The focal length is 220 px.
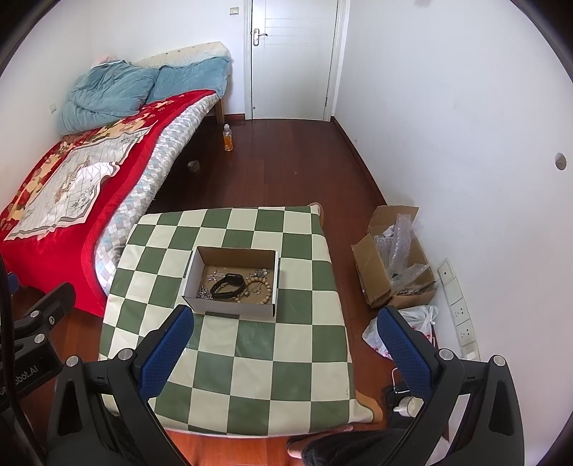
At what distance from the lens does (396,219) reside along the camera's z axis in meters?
0.905

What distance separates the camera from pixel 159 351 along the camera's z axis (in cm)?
6.6

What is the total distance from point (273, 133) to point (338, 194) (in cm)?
101.3

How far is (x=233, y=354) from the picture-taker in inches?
15.15

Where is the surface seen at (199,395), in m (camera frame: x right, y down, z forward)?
(-0.162, 0.289, 0.324)

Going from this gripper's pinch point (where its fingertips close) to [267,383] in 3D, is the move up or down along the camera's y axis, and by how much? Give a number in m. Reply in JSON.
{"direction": "down", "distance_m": 0.224}

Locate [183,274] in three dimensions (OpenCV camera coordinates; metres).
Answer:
(-0.241, 0.073, 0.485)

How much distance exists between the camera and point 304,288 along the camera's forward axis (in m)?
0.483

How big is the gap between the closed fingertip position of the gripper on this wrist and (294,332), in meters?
0.325

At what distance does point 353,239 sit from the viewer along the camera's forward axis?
1162 mm

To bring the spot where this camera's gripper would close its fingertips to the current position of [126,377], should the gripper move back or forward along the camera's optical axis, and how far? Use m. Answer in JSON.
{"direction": "back", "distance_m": 0.082}

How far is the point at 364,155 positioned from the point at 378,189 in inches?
14.28

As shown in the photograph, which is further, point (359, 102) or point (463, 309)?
point (359, 102)

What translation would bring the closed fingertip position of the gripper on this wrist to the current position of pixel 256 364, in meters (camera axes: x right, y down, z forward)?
(-0.054, 0.194, 0.246)

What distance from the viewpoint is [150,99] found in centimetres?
138.4

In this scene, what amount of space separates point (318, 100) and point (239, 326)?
91.83 inches

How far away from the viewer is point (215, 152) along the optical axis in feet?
5.442

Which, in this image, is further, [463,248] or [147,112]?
[147,112]

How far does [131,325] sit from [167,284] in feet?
0.448

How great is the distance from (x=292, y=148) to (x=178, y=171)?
0.944 metres

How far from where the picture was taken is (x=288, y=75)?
173.8 cm

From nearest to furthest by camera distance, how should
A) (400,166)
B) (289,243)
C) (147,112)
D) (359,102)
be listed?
(289,243), (400,166), (147,112), (359,102)

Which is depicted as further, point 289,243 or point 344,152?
point 344,152

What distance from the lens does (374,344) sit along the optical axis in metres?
0.759

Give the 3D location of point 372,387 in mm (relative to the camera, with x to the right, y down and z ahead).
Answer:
(350, 573, 692)

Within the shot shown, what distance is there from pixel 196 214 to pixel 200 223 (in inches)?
1.70

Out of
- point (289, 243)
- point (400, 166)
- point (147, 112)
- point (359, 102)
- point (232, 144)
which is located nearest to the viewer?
point (289, 243)
